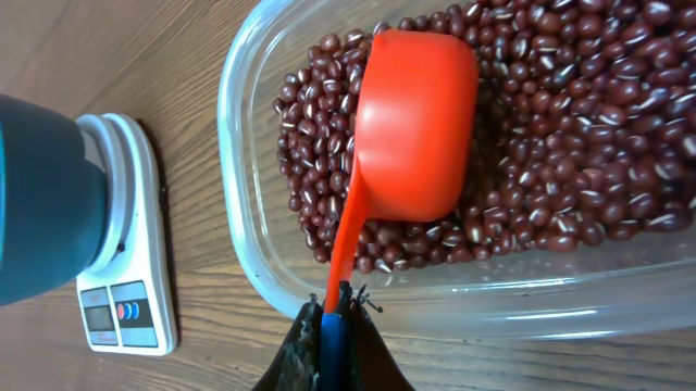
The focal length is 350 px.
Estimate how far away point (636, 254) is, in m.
0.120
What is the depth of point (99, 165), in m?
0.275
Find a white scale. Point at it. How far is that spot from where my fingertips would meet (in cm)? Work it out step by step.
Where the fingertips would meet: pixel (344, 323), depth ≈ 9.5 cm
White scale: pixel (124, 293), depth ≈ 30.3 cm
Forward = object depth − fingertip depth = 30.3 − 9.5 = 20.8 cm
Right of the fingertips ≈ -19.0 cm
Down from the fingertips ≈ 5.2 cm
Distance = √(forward² + right² + down²) = √(20.8² + (-19.0)² + 5.2²) = 28.6 cm
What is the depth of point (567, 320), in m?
0.129
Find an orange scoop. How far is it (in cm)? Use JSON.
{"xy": [414, 120], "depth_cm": 9.6}
